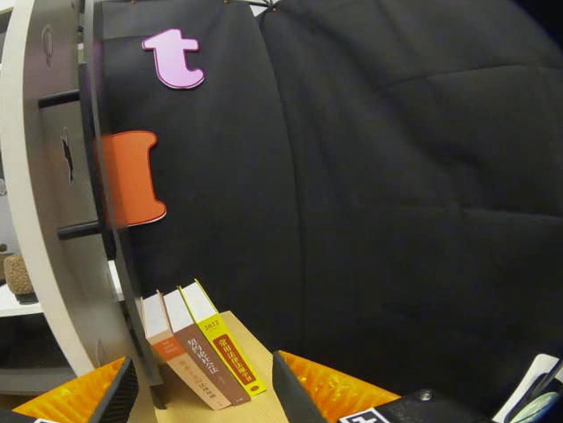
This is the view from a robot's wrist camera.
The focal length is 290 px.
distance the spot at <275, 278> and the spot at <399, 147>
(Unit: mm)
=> About 689 millimeters.
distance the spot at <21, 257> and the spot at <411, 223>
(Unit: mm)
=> About 973 millimeters.
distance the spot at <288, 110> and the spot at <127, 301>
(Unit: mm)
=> About 993 millimeters.
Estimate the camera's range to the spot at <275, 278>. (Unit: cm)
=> About 106.7 centimeters.
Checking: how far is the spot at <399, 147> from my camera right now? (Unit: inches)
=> About 32.4 inches.
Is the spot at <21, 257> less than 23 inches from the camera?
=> Yes.
